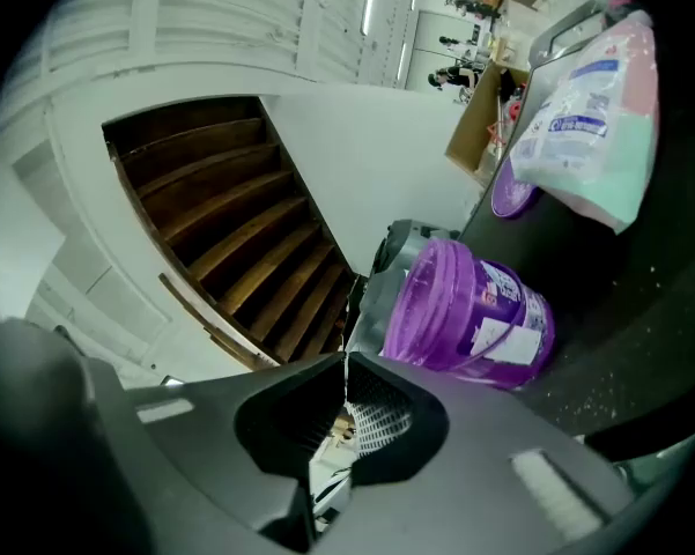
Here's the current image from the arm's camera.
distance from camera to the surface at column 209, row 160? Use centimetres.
The surface at column 209, row 160 sits 84.2 cm from the camera.
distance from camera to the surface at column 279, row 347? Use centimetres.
The surface at column 279, row 347 sits 127.6 cm from the camera.
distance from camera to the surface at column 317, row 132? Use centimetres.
The surface at column 317, row 132 sits 115.3 cm from the camera.
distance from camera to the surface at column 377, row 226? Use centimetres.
The surface at column 377, row 226 sits 153.5 cm from the camera.
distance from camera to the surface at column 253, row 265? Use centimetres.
The surface at column 253, row 265 sits 119.2 cm from the camera.
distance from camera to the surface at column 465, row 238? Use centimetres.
The surface at column 465, row 238 sits 45.4 cm from the camera.
